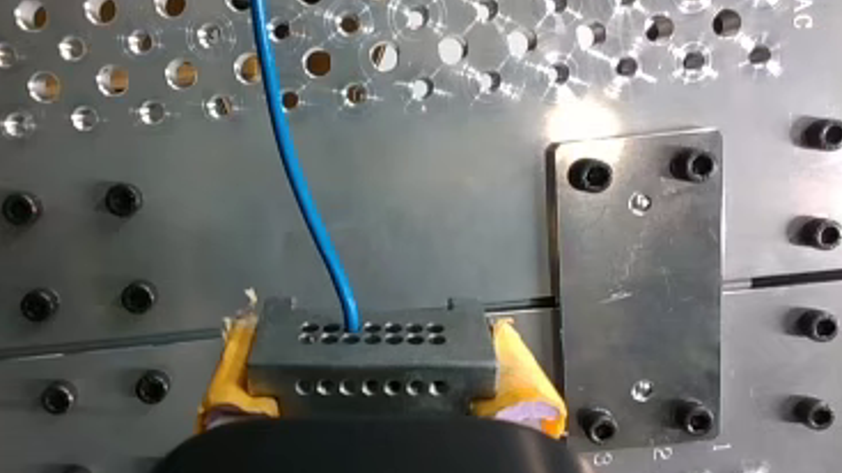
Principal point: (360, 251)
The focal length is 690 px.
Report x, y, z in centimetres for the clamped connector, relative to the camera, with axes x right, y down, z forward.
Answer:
0.2, 1.7, 11.2
